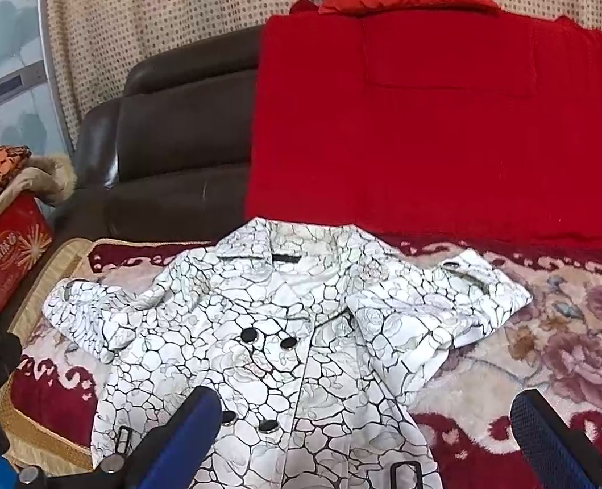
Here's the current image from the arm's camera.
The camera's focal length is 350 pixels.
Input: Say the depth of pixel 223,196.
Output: Maybe 75.6 centimeters.
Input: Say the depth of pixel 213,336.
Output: Maybe 43.5 centimeters.
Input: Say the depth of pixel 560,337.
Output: Maybe 36.6 centimeters.
